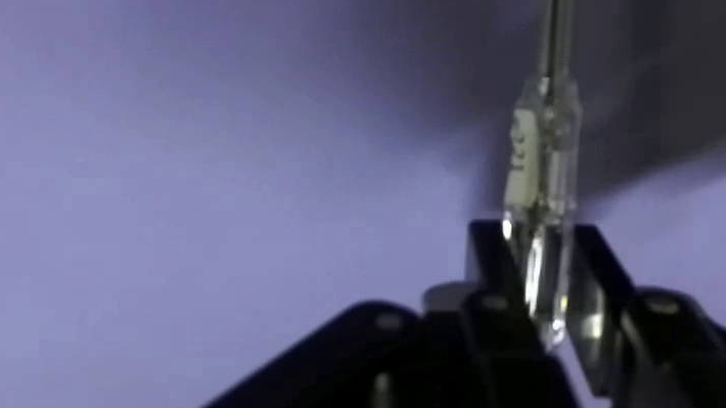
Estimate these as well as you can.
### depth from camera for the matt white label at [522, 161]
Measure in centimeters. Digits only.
16.3

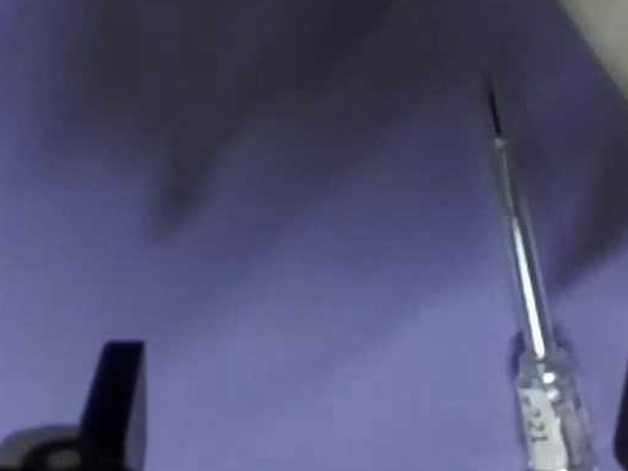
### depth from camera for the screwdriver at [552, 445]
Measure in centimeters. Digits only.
21.3

